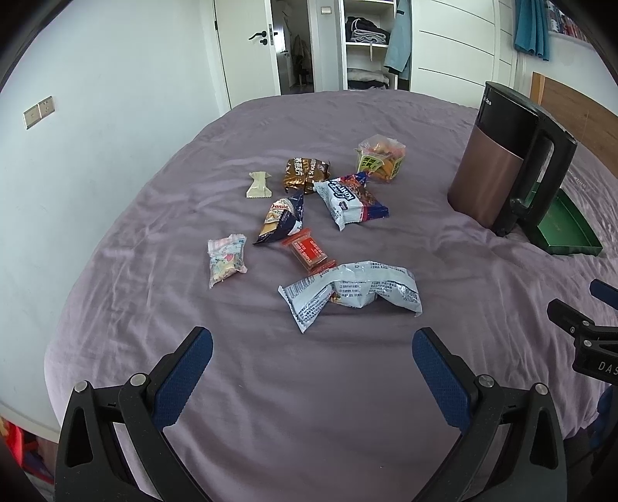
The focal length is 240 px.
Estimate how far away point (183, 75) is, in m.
1.15
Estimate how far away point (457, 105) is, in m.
0.82
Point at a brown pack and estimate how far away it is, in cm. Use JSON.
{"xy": [306, 173], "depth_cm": 30.8}
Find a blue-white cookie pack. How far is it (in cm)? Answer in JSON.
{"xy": [348, 201], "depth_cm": 25.0}
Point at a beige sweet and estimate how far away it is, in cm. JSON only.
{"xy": [257, 185], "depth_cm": 30.2}
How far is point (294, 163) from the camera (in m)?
0.32
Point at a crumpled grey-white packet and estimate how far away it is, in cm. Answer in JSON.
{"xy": [351, 290], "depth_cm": 16.9}
